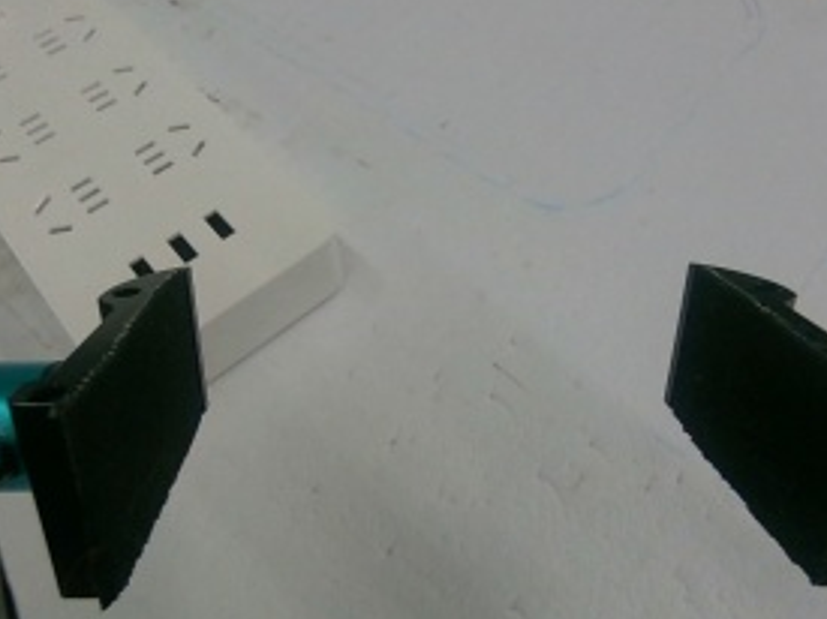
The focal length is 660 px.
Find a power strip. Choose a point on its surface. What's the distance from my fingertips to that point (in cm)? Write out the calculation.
Where the fingertips would meet: pixel (435, 379), depth ~ 11.2 cm
Power strip: pixel (115, 175), depth ~ 22.4 cm
Ahead = object depth - fingertip depth = 22.4 - 11.2 = 11.2 cm
Right of the fingertips ~ -10.1 cm
Down from the fingertips ~ -6.4 cm
Straight-line distance = sqrt(ahead**2 + right**2 + down**2) = sqrt(11.2**2 + (-10.1)**2 + (-6.4)**2) = 16.4 cm
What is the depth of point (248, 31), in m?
0.305
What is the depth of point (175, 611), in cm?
18.3
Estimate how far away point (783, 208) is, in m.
0.244
